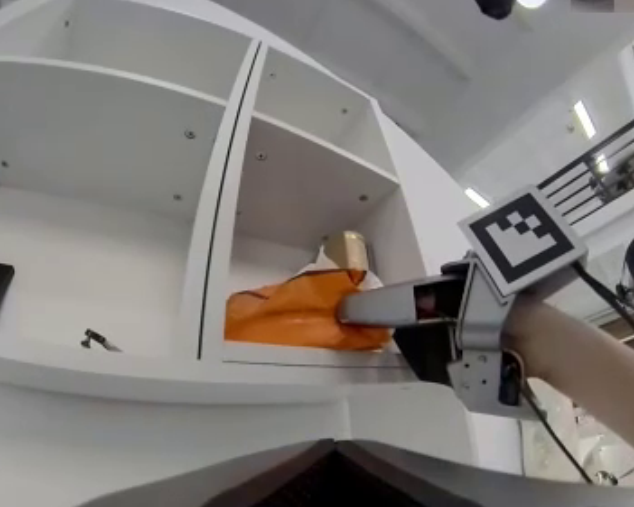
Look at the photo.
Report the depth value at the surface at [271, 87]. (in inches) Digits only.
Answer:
22.3
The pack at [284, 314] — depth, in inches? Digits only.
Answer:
9.5
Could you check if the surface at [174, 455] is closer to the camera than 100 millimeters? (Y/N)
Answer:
N
